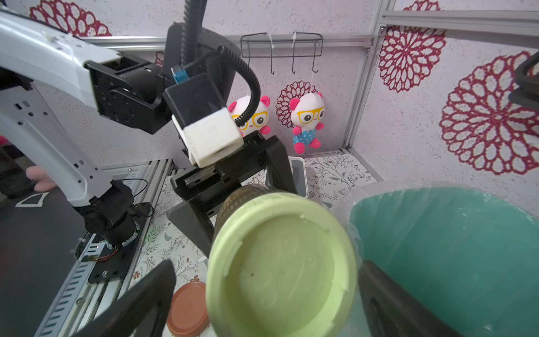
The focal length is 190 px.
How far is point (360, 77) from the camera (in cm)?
68.0
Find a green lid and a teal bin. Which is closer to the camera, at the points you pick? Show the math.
Green lid: at (281, 281), depth: about 9.0 cm
Teal bin: at (453, 241), depth: about 24.8 cm
Comparison: 9.0 < 24.8
Answer: green lid
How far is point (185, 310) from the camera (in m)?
0.343
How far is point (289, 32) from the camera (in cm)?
56.9
